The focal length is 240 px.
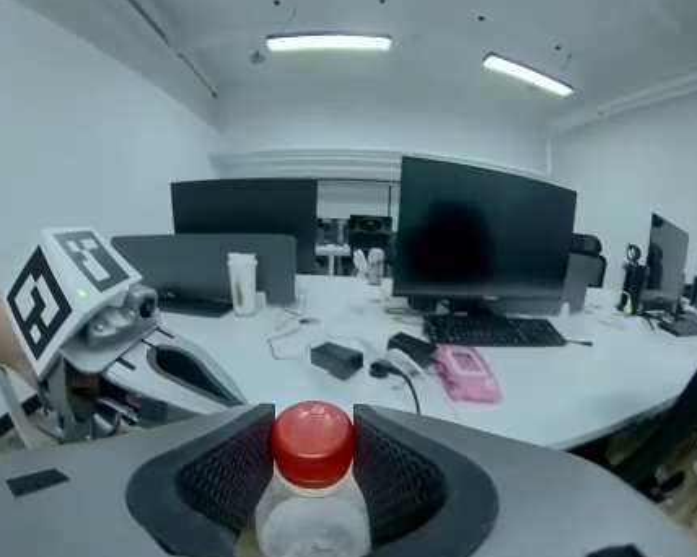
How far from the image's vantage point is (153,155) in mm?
1840

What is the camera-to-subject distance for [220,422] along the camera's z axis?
0.08 m

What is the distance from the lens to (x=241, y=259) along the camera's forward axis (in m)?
0.69

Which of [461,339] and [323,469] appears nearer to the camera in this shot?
[323,469]

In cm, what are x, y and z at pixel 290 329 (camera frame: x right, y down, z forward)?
(-15.8, 14.2, 65.5)

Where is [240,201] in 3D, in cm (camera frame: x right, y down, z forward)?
(-40.8, -29.9, 86.0)

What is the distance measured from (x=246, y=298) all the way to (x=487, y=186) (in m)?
0.76

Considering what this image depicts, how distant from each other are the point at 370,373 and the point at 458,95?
387.6 cm

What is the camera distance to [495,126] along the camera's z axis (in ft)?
9.51

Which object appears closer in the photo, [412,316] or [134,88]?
[412,316]

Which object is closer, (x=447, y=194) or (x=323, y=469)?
(x=323, y=469)

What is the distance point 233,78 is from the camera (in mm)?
2783

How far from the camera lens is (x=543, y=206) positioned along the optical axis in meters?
0.64

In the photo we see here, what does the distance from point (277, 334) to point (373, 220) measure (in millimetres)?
2595

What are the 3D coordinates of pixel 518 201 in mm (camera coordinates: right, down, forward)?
(488, -219, 626)

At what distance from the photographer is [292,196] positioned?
87.4cm

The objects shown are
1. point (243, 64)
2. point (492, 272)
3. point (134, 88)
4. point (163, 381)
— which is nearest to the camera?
point (163, 381)

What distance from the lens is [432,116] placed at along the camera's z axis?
292.4cm

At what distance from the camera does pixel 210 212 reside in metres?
0.86

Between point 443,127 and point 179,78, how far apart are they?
3352 millimetres

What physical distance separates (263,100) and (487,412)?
4.08m

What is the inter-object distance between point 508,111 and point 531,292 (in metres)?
3.63

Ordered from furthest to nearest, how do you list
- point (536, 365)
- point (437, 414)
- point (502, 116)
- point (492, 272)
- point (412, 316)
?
point (502, 116) → point (412, 316) → point (492, 272) → point (536, 365) → point (437, 414)
